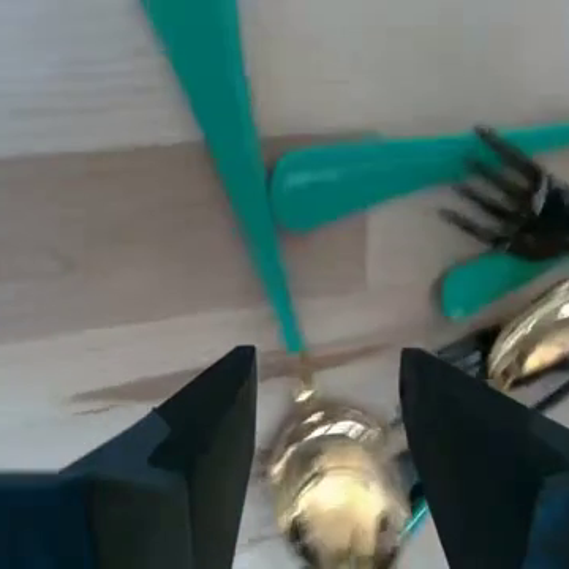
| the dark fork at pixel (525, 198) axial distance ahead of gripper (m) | 0.043 |
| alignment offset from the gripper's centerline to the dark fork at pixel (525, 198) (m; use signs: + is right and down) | [0.055, -0.028] |
